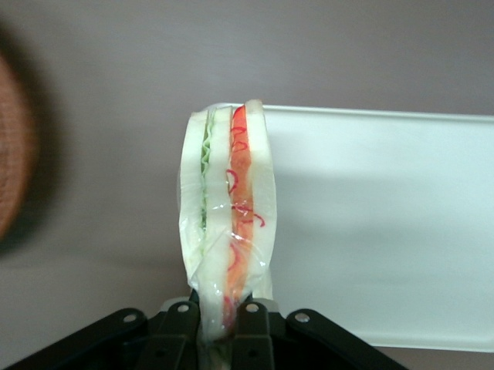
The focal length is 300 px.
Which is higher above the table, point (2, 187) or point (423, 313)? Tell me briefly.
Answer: Point (2, 187) is higher.
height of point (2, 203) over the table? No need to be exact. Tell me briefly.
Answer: Its height is 55 mm.
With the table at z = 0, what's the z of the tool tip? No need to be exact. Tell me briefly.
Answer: The tips are 163 mm up.
